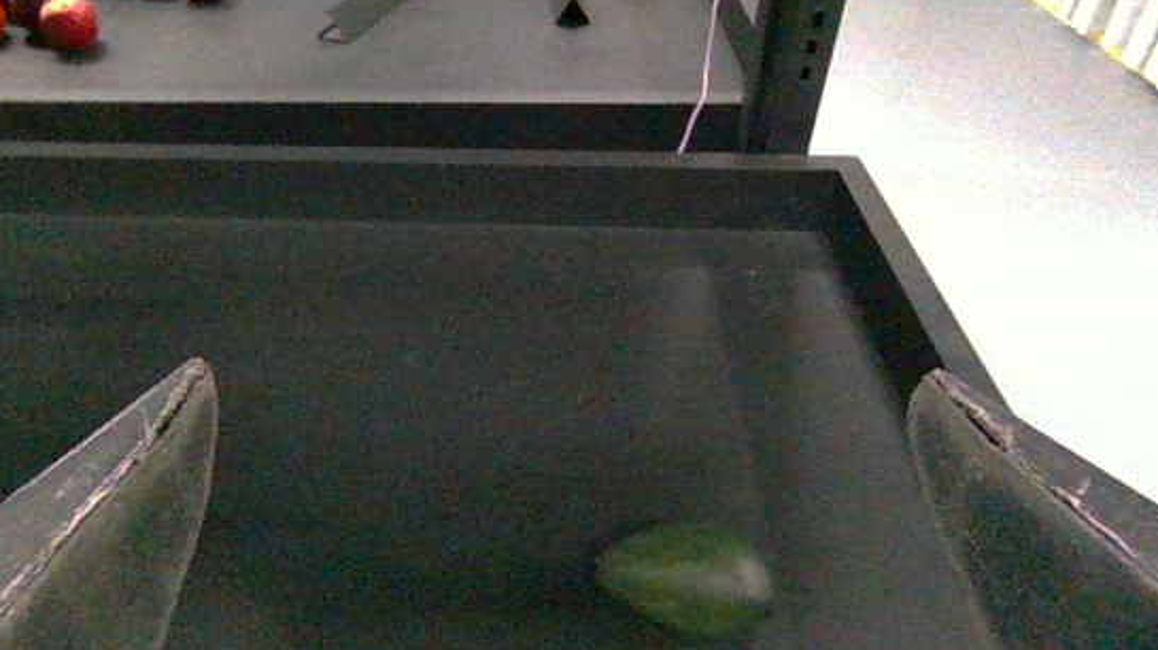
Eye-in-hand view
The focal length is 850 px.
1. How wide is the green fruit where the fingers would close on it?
0.058 metres
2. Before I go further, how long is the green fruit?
0.084 metres
